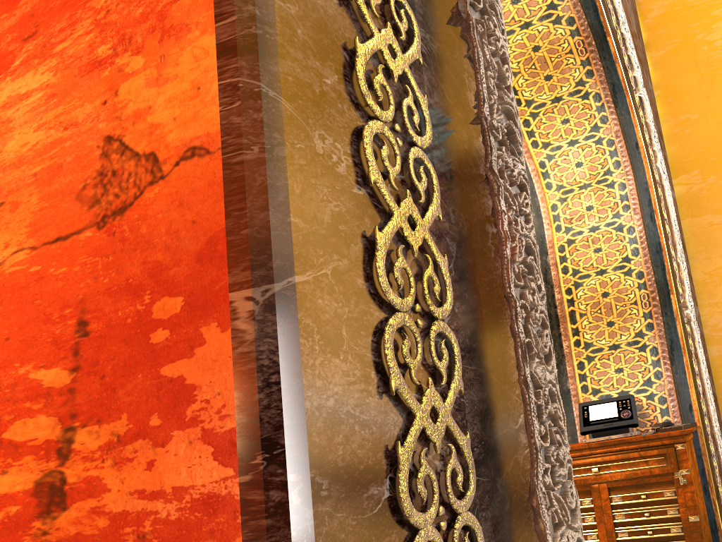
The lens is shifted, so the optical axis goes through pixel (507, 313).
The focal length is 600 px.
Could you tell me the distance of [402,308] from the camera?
3.23 feet

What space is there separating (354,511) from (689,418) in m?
4.23

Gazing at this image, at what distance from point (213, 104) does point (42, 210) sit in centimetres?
37

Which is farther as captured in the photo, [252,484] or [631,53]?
[631,53]

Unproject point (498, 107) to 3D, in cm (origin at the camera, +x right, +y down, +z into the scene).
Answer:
(-2, -47, 136)

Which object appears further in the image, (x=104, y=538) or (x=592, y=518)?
(x=592, y=518)

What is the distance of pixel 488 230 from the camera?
4.67 ft

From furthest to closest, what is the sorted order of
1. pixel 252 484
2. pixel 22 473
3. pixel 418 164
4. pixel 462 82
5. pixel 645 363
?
1. pixel 645 363
2. pixel 462 82
3. pixel 418 164
4. pixel 22 473
5. pixel 252 484

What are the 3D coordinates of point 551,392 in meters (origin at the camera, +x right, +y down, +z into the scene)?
(0.10, 0.17, 1.32)

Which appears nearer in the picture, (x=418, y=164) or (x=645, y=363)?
(x=418, y=164)

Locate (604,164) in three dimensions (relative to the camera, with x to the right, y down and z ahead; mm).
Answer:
(818, -1274, 5104)

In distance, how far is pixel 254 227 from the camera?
0.76 metres

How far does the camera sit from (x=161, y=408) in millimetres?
774

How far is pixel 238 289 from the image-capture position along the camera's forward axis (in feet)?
2.46

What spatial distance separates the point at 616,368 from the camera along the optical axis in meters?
4.93

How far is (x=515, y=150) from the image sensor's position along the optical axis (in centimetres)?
140

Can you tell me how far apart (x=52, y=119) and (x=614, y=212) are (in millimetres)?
4498

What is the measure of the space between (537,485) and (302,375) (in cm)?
57

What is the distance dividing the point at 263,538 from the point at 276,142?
50cm

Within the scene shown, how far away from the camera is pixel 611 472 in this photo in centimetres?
442

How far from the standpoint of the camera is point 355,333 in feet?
2.88

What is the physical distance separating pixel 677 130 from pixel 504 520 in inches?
264

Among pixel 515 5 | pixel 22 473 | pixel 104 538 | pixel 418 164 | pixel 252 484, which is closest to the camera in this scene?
pixel 252 484
